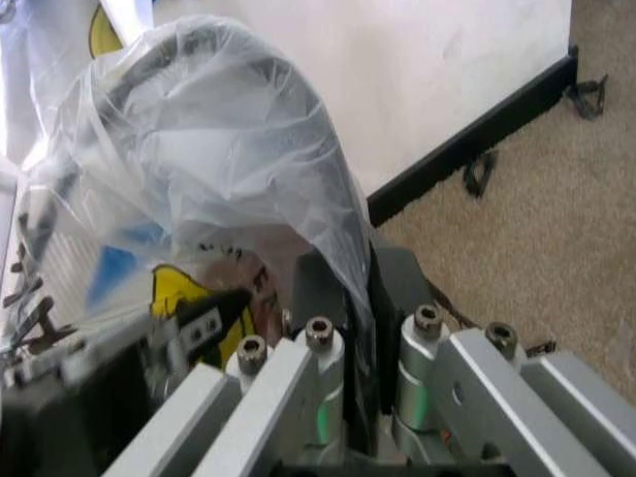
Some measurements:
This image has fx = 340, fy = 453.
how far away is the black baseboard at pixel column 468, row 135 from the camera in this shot ~52.9 centimetres
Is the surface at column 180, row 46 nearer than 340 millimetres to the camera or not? yes
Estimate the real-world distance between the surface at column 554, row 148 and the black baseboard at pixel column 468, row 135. ~12.1 centimetres
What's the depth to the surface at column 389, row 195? ~54.3 centimetres
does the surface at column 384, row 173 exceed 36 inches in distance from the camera no
